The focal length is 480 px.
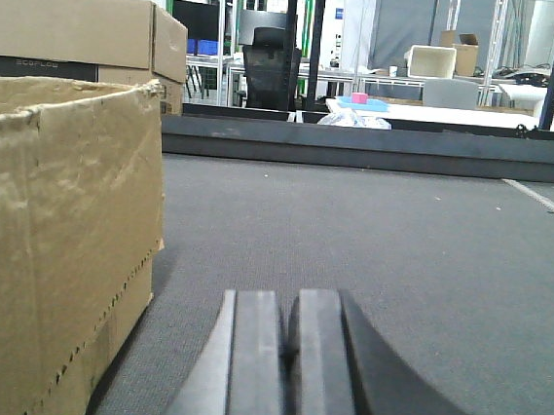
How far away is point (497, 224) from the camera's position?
73.1 cm

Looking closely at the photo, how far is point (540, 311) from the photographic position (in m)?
0.484

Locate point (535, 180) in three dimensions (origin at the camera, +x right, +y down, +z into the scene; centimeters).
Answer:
(55.1, -5.7, 102.2)

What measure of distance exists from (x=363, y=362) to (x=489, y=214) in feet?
2.467

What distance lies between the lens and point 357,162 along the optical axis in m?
1.001

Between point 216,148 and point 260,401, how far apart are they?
36.60 inches

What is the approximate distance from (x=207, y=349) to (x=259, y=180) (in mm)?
768

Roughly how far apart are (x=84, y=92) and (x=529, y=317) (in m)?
0.455

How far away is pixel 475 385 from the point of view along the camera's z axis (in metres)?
0.373

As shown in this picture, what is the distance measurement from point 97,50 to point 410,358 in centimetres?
79.2

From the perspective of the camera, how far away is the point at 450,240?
0.651m

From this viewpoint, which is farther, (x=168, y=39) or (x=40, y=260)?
(x=168, y=39)

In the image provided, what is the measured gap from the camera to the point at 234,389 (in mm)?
82

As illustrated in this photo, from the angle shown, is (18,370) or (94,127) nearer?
(18,370)

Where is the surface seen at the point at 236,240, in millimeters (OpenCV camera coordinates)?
(-51, 41, 606)

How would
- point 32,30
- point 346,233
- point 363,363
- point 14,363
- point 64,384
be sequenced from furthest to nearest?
point 32,30, point 346,233, point 64,384, point 14,363, point 363,363

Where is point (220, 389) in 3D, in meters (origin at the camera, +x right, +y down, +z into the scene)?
(-0.009, 0.031, 0.082)

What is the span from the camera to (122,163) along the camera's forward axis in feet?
1.109

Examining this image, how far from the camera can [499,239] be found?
66.9cm

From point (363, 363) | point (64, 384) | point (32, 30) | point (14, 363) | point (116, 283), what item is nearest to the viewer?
point (363, 363)

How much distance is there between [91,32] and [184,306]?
66.4 centimetres

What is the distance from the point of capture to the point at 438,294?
1.657 feet

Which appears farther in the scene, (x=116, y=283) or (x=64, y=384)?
(x=116, y=283)
